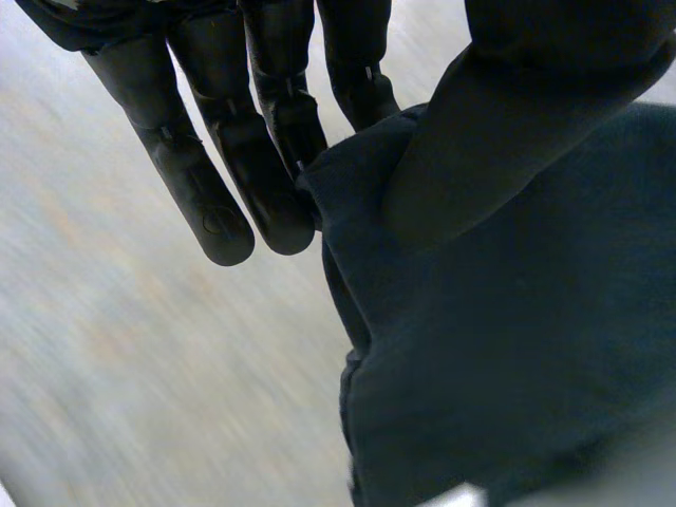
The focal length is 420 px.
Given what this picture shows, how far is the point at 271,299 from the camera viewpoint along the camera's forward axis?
57.5 cm

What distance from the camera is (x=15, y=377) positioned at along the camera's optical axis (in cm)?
52.6

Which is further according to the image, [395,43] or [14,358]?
[395,43]

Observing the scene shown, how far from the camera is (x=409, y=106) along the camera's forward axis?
2.142 feet

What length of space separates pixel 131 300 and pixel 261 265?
0.179 metres

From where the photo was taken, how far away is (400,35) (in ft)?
2.211

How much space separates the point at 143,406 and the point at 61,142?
1.280 ft

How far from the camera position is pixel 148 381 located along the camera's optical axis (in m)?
0.540

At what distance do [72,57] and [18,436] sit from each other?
21.05 inches

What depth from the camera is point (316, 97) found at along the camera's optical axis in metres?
0.642

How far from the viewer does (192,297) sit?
0.565m

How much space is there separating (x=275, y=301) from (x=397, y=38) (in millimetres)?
467

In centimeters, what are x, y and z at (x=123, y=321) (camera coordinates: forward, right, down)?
(55.1, -28.9, 8.6)

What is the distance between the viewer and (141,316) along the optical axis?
1.819 feet

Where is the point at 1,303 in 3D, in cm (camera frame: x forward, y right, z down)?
(54.1, -44.5, 6.1)

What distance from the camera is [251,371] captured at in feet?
1.819

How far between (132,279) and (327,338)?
27.8 cm

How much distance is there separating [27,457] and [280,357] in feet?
1.085

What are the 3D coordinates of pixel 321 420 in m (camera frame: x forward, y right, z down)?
(0.550, -0.023, 0.218)

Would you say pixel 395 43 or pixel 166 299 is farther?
pixel 395 43
